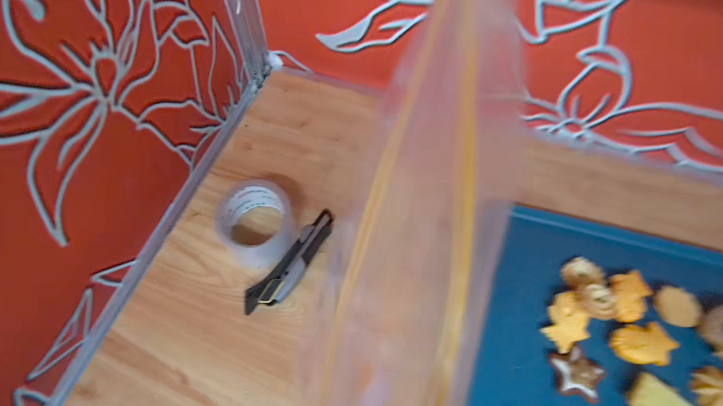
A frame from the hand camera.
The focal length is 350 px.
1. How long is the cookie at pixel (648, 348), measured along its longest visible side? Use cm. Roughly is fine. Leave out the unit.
7
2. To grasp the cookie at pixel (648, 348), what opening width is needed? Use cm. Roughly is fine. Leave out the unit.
4
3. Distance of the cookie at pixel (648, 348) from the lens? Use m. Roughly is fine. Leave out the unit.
0.34
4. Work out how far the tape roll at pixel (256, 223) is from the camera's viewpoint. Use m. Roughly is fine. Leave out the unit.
0.45
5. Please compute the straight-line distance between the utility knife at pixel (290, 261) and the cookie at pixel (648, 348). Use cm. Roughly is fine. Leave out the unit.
37
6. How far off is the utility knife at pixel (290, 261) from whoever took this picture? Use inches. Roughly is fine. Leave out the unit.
16
